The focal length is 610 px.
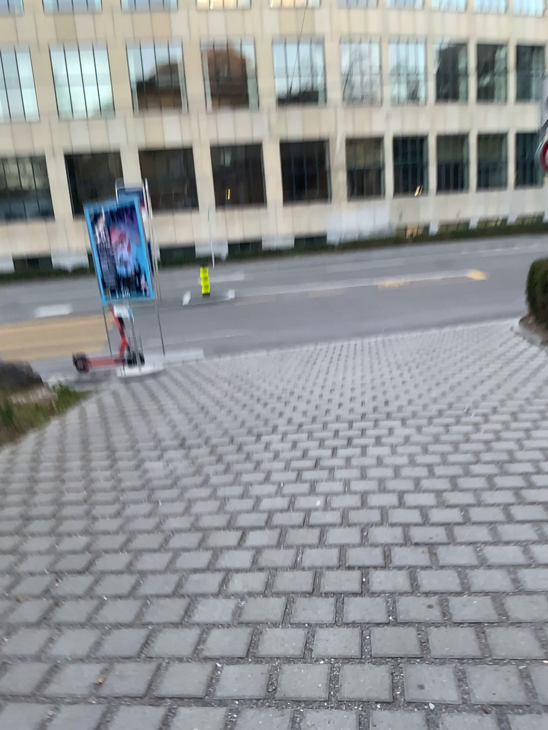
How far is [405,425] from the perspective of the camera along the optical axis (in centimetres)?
446

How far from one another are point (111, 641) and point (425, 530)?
4.81 feet

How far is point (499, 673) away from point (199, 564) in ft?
4.40

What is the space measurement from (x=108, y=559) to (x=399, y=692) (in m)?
1.56

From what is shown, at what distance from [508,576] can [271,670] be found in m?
1.05

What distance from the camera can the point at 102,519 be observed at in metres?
3.35

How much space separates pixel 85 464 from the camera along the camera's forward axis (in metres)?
4.28

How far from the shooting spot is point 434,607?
228 cm

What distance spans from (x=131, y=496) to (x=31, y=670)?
151 centimetres

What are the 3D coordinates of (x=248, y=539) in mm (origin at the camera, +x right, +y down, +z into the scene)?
(-119, 885, 2967)

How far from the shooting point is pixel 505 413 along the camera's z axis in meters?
4.46

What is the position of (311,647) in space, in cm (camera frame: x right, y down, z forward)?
(13, 101, 211)

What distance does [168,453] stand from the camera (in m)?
4.39

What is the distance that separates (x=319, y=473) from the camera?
3.72 metres

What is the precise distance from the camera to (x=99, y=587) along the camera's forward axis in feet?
8.67

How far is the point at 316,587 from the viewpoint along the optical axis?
2.48 m

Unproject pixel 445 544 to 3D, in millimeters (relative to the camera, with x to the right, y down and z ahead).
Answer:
(769, 838, 2721)
